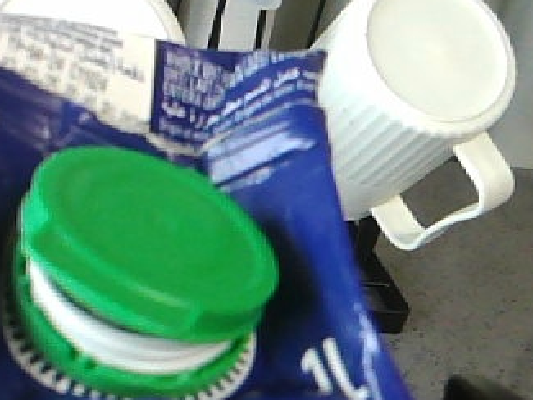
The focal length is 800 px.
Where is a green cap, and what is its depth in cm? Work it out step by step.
Position in the image: (136, 236)
Edges: (23, 203), (275, 287)
Size in pixels = √((275 − 23)² + (287 − 203)²) = 266 px
True size ≈ 2.9 cm
Depth = focal length × true size ÷ size in pixels = 800 × 2.9 ÷ 266 = 8.7 cm
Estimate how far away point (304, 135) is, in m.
0.107
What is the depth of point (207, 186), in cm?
10.0
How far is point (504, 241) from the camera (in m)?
0.512
